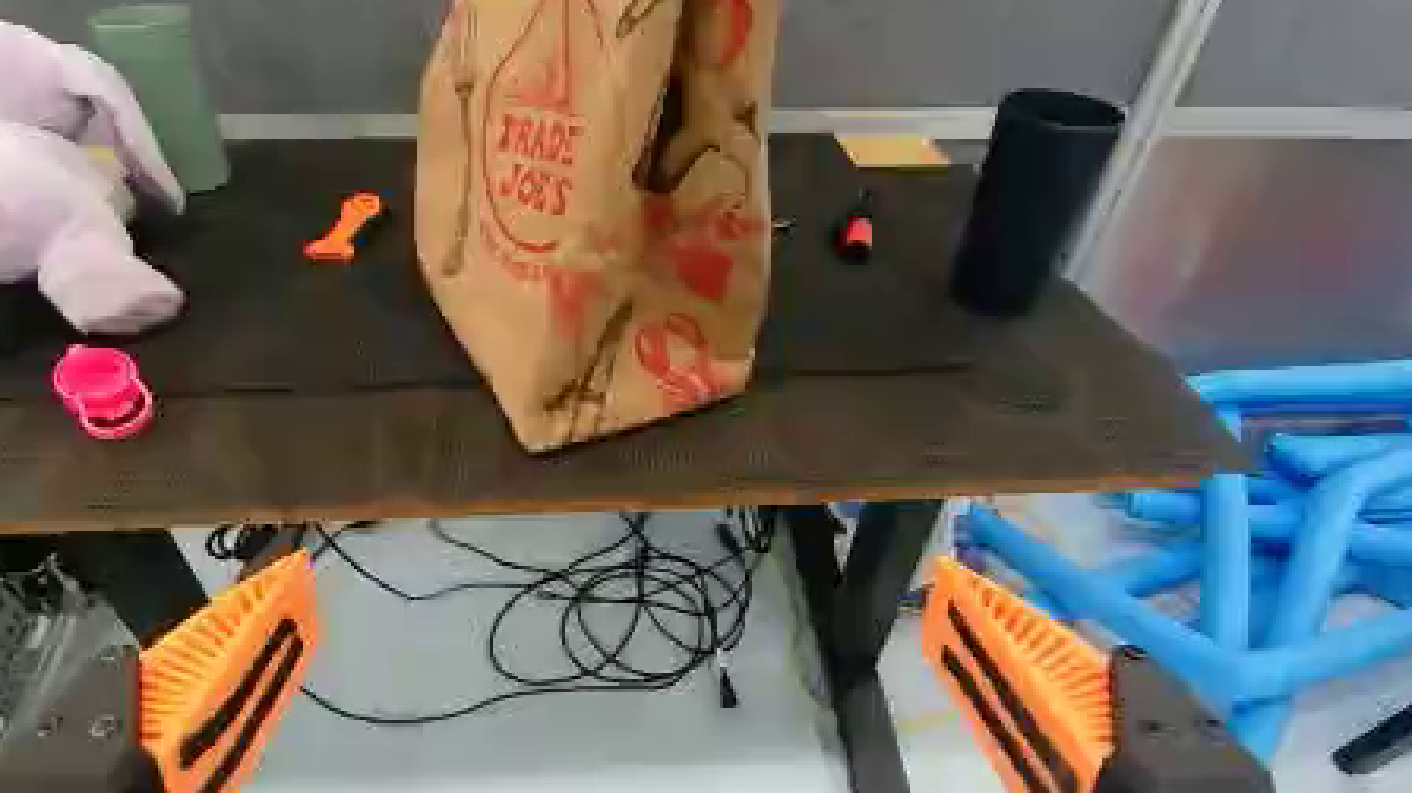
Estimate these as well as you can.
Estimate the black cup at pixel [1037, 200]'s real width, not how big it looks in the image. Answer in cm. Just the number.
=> 7.8
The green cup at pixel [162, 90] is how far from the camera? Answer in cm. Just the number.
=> 73.2
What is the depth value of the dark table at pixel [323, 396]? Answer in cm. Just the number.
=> 56.7
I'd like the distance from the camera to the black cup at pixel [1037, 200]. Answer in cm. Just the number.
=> 58.1
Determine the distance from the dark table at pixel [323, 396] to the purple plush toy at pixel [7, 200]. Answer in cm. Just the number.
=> 26.7
